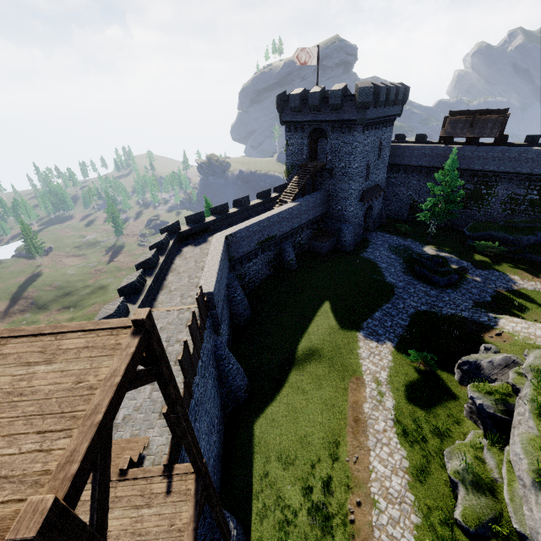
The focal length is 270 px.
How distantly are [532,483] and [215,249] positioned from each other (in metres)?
19.3

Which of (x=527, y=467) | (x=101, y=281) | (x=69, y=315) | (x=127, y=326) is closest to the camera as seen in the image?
(x=127, y=326)

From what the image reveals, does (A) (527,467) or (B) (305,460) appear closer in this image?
(A) (527,467)

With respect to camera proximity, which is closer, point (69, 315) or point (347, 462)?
point (347, 462)

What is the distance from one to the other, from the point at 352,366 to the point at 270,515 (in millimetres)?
9715

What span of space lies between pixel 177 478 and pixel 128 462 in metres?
1.64

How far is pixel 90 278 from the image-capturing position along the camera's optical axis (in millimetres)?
76500

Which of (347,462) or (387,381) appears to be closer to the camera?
(347,462)

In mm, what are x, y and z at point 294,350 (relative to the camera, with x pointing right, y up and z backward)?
(1930, -6400, -21672)

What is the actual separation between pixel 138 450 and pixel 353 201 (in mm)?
30485

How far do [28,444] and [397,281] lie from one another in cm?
2809

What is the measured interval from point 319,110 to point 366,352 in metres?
25.0

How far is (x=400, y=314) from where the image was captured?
22672 millimetres

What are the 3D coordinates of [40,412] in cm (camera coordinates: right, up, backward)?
(-318, -196, -374)

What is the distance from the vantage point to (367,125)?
28.0 metres

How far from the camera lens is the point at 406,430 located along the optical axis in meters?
14.6

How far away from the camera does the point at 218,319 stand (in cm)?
1673

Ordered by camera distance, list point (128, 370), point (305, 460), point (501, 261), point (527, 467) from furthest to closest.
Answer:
point (501, 261) → point (305, 460) → point (527, 467) → point (128, 370)

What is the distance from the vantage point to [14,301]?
69000mm

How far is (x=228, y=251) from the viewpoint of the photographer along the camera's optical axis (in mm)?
23391

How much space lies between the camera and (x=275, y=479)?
47.8ft

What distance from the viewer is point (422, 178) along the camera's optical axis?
126 feet

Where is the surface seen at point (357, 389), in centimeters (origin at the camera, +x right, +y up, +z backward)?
(561, -769, -1752)
